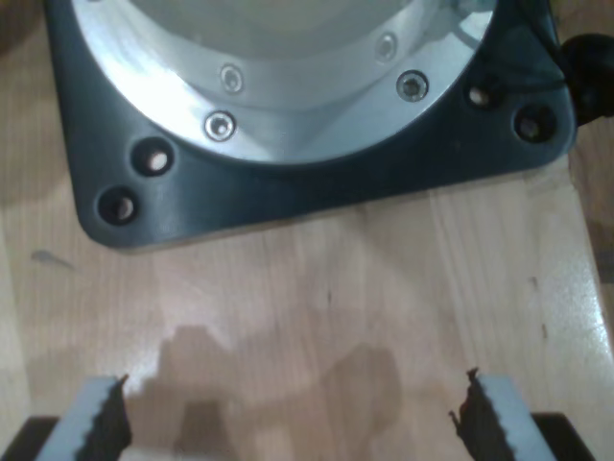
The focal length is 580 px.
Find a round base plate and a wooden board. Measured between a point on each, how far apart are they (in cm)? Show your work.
Round base plate: pixel (289, 115), depth ≈ 15.9 cm
Wooden board: pixel (307, 289), depth ≈ 17.2 cm
Gap across the image ≈ 4.9 cm
Depth gap = 17.2 − 15.9 = 1.3 cm
Straight-line distance = √(gap across the image² + depth gap²) = √(4.9² + 1.3²) = 5.1 cm
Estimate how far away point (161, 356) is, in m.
0.172
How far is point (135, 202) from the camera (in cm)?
17.2
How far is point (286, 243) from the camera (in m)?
0.173
